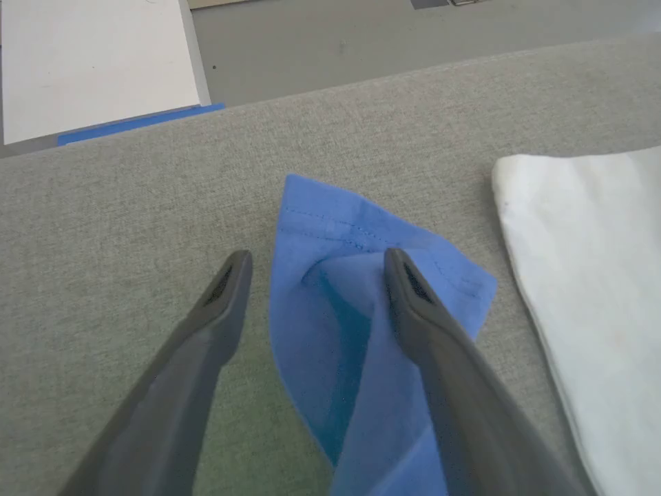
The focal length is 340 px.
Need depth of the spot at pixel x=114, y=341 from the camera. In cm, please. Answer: approximately 11.5 centimetres
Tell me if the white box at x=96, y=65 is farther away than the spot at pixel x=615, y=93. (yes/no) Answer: yes
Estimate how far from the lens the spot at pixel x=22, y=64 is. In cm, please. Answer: approximately 35.9 centimetres
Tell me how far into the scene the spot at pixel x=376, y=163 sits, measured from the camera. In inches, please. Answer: approximately 5.6 inches
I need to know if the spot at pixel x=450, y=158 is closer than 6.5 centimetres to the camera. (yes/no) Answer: no
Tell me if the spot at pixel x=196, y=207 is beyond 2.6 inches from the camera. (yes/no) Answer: yes
